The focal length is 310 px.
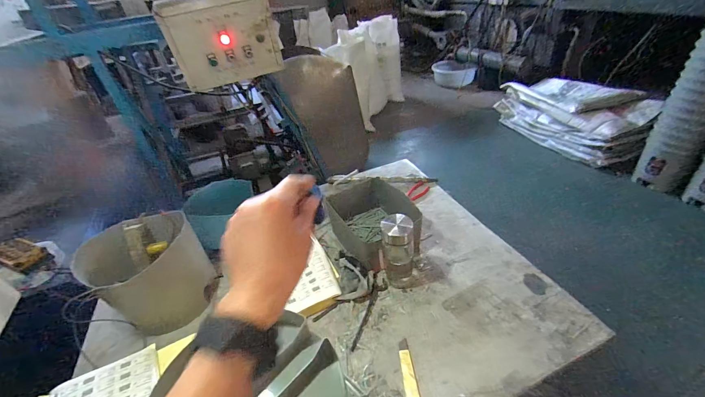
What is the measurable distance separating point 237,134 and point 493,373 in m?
2.19

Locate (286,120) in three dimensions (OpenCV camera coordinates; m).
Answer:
(-0.376, -0.446, 1.744)

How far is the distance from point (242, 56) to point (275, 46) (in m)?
0.14

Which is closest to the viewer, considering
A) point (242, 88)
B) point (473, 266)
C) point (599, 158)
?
point (473, 266)

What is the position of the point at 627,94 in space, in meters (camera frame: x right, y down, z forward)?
(1.910, -0.717, 2.124)

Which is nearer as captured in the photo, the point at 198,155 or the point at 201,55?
the point at 201,55

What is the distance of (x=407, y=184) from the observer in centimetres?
107.4

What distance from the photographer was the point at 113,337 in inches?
28.84

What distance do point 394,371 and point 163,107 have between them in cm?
227.9

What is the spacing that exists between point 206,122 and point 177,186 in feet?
1.82

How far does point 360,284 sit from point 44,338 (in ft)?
2.32

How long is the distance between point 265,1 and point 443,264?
119.2cm

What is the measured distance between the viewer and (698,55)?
4.876ft

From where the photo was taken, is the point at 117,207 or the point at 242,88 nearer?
the point at 117,207

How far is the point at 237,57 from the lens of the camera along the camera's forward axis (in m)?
1.30

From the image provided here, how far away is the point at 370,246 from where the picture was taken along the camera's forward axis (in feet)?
2.41

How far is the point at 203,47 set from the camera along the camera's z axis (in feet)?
4.11

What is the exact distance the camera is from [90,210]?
1443 mm

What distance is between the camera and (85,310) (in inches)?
29.74

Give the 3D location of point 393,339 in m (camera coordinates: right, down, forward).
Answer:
(0.084, 0.292, 0.632)

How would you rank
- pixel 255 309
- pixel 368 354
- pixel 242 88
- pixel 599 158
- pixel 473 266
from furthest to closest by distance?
pixel 599 158, pixel 242 88, pixel 473 266, pixel 368 354, pixel 255 309

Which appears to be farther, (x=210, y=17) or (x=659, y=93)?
(x=659, y=93)

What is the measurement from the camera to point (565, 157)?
90.89 inches
